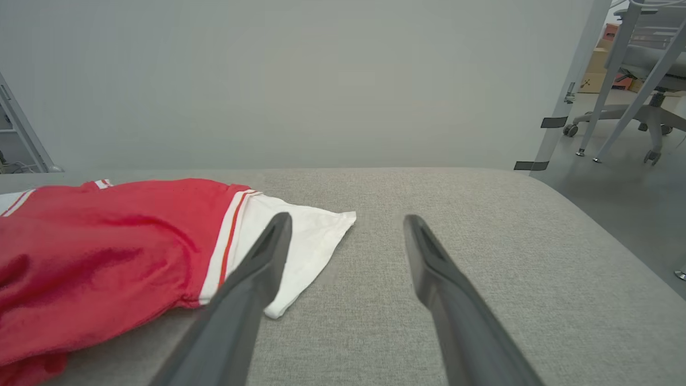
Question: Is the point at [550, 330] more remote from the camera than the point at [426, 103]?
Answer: no

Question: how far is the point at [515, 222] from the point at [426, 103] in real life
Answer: 12.1 in

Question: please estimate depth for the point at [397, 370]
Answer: 6.7 in

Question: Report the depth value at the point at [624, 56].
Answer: 47.8 in

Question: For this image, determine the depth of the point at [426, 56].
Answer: 19.3 in

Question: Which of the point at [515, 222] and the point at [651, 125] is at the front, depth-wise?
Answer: the point at [515, 222]

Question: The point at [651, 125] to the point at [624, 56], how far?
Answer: 15.4 in

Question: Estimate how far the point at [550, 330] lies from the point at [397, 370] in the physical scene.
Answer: 4.6 in

